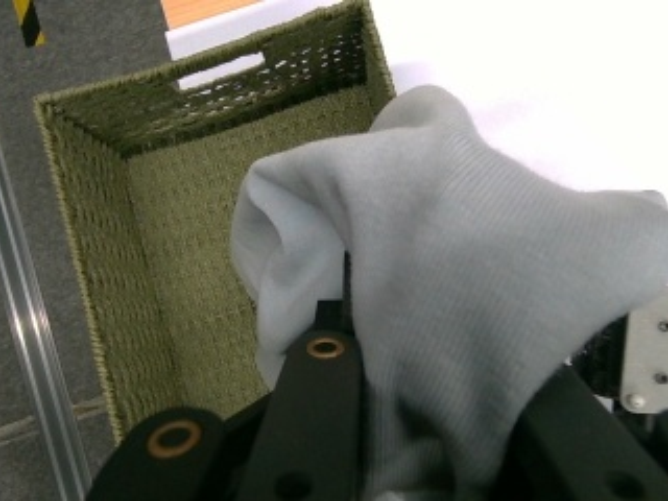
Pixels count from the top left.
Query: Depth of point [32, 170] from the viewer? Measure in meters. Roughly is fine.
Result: Point [32, 170] sits about 1.17 m away.
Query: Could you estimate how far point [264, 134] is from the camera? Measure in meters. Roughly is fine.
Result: Roughly 0.44 m from the viewpoint.
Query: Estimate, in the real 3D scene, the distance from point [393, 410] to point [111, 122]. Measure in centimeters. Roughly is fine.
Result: That's roughly 40 cm.
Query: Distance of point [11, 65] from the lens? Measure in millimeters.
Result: Maybe 1174 mm.
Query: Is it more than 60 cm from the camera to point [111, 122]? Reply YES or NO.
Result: NO.
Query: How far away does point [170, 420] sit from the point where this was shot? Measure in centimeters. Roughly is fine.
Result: 6 cm, roughly.
